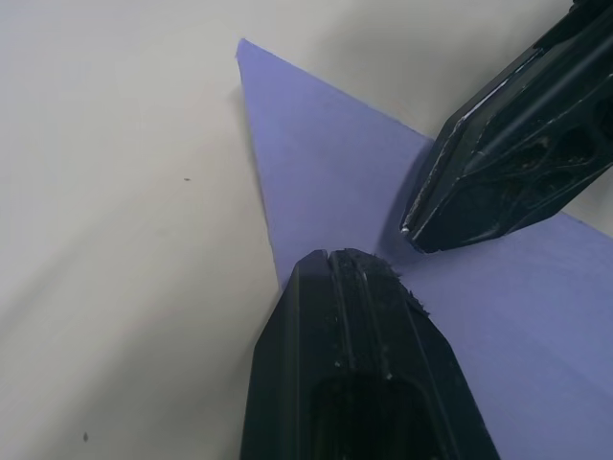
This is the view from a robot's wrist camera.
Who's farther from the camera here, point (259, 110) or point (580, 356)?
point (259, 110)
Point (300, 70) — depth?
124 mm
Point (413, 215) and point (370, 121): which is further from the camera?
point (370, 121)
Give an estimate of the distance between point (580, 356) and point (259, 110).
106 mm
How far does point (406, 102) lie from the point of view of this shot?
119 mm
